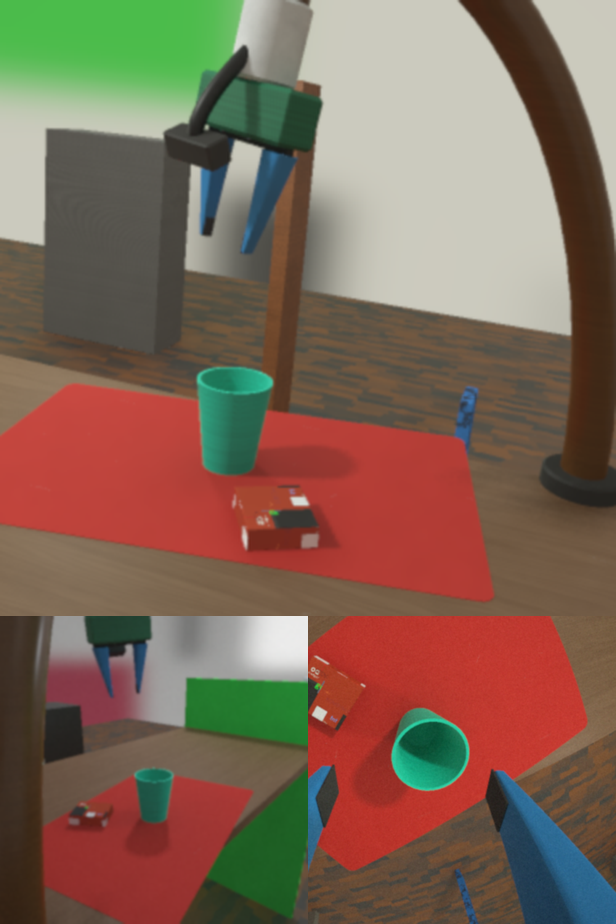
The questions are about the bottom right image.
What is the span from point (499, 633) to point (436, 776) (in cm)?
20.6

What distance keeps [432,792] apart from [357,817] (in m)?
0.126

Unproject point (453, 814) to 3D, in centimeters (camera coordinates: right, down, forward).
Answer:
(-1.4, 7.3, 41.5)

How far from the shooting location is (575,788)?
1746 millimetres

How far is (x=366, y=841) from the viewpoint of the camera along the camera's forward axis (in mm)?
396

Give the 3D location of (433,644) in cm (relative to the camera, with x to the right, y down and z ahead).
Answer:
(-3.1, -15.6, 28.7)

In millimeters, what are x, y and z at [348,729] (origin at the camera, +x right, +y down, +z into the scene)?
(-149, -54, 304)

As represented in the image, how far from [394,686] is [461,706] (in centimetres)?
9.5

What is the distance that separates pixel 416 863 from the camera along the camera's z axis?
65.16 inches

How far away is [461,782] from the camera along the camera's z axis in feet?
1.281

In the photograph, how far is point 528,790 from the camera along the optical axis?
1.609 meters

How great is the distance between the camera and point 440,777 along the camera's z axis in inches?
11.03

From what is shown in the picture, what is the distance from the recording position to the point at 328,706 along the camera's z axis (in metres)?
0.264

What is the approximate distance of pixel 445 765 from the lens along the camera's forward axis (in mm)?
292

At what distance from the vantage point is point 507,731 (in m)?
0.372
